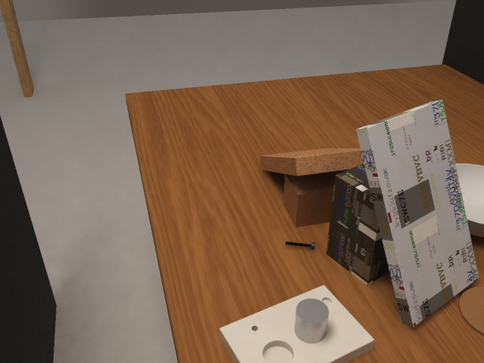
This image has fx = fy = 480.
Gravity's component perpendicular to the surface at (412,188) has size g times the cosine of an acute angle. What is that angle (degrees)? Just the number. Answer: 62
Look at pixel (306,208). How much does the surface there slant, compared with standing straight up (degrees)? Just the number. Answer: 0
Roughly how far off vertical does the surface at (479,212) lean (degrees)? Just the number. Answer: 90
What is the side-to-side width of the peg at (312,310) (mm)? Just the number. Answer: 38
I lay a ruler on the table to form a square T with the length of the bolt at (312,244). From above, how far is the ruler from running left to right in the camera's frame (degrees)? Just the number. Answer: 79
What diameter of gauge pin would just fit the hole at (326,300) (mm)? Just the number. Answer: 13
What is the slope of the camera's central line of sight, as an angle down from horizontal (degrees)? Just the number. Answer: 32
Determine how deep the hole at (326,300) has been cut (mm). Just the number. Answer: 5
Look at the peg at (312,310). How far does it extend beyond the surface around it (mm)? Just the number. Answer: 34
